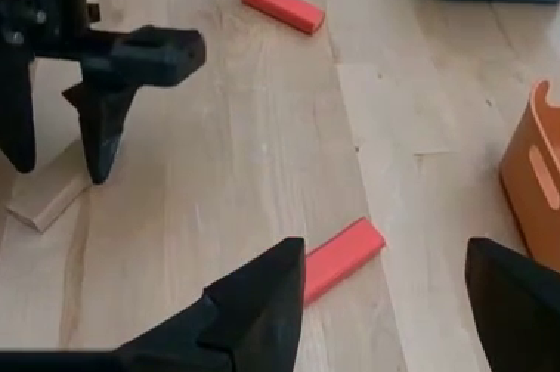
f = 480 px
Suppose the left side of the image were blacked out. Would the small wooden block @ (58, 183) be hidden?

Yes.

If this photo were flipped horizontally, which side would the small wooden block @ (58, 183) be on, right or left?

Right.

